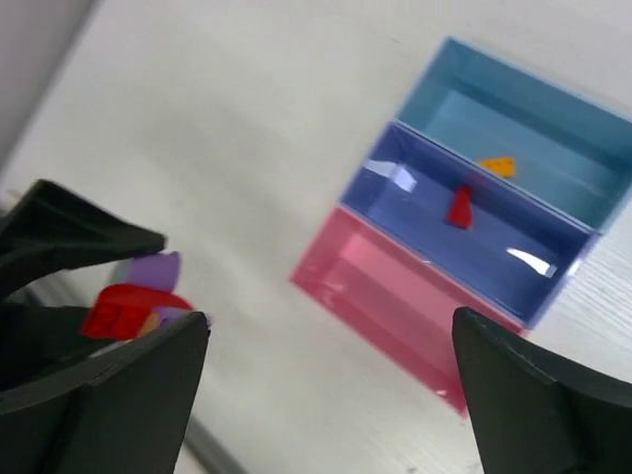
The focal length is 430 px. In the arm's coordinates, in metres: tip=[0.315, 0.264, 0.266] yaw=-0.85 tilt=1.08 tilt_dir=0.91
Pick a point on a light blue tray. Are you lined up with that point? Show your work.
Light blue tray: at (583, 157)
Spot straight below the gripper: (433, 327)
Offset right in the picture ≈ 0.128 m
Offset up in the picture ≈ 0.130 m
Picture right, in the arm's axes = (cos(yaw), sin(yaw)) = (cos(-0.85), sin(-0.85)) = (0.660, -0.751)
Picture up, in the arm's axes = (-sin(yaw), cos(yaw)) = (0.751, 0.660)
Move = offset right × picture right + offset up × picture up = 0.128 × (0.660, -0.751) + 0.130 × (0.751, 0.660) = (0.182, -0.010) m
New position = tip + move = (0.315, 0.264) + (0.182, -0.010) = (0.497, 0.254) m
Length of the move = √(0.182² + (-0.010)²) = 0.182 m
Lined up (within 0.02 m)? 0.182 ≥ 0.02, so no
